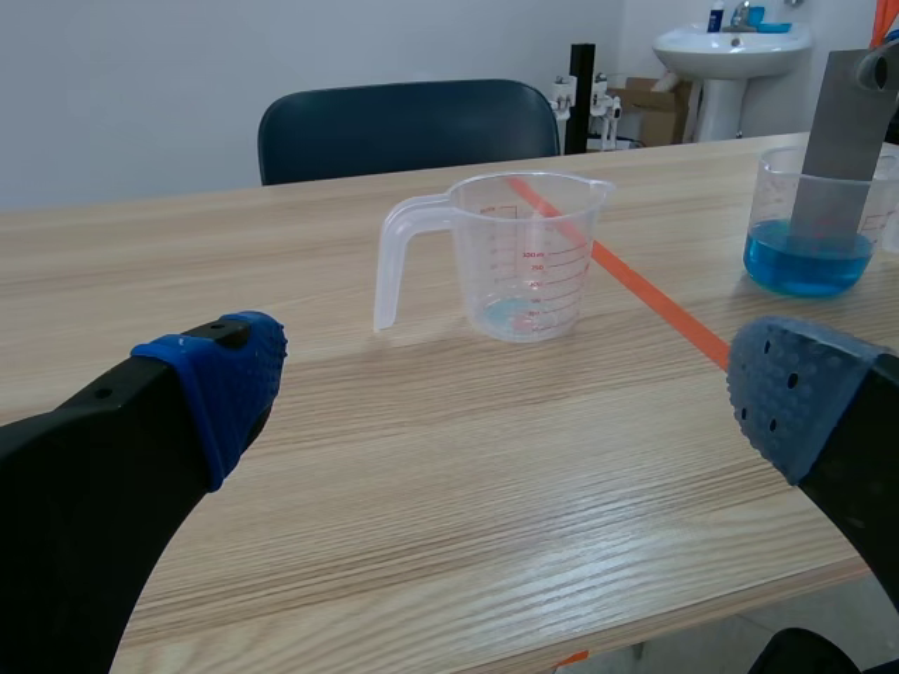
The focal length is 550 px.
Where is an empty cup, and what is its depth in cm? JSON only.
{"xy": [527, 259], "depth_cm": 30.1}
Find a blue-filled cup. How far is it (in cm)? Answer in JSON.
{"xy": [801, 266], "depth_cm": 37.0}
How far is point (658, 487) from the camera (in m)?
0.245
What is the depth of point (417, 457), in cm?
26.5
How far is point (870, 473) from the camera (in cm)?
7.9
